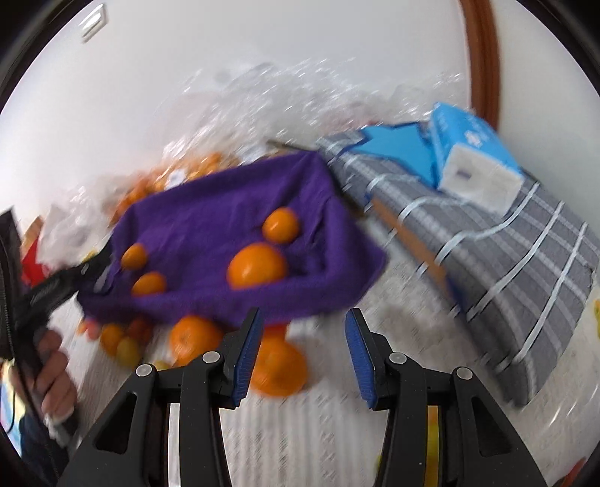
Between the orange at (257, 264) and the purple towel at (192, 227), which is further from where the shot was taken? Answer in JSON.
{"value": "purple towel"}
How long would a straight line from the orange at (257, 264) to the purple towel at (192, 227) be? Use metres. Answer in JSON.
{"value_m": 0.163}
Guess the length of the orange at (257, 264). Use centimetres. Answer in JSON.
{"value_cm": 4.4}
